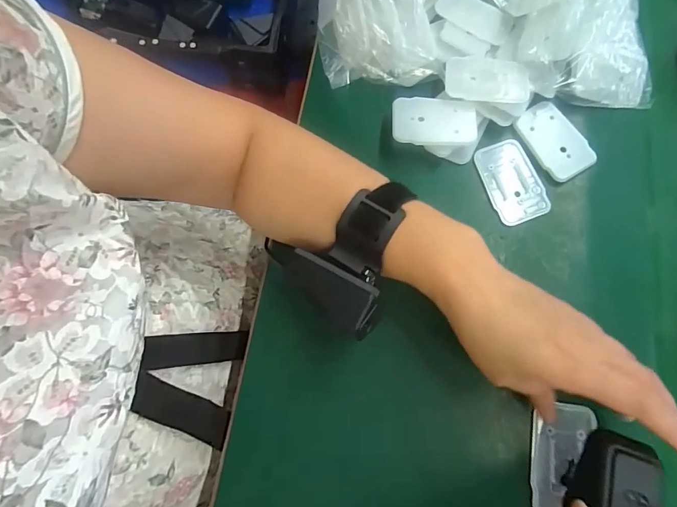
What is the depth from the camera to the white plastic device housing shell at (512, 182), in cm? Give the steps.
Opposite edges: (496, 144), (528, 222)
True size across the line of sight ≈ 7.0 cm
Apparent size = √((528 − 496)² + (222 − 144)²) = 84 px
Focal length ≈ 400 px
Distance = focal length × true size ÷ apparent size = 400 × 7.0 ÷ 84 = 33.3 cm
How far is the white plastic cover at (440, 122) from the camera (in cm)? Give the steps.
Opposite edges: (392, 123), (477, 123)
True size across the line of sight ≈ 6.9 cm
Apparent size = 477 − 392 = 85 px
Distance = focal length × true size ÷ apparent size = 400 × 6.9 ÷ 85 = 32.5 cm
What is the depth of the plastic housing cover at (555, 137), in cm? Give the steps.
Opposite edges: (531, 106), (578, 174)
True size across the line of sight ≈ 6.9 cm
Apparent size = √((578 − 531)² + (174 − 106)²) = 83 px
Distance = focal length × true size ÷ apparent size = 400 × 6.9 ÷ 83 = 33.3 cm
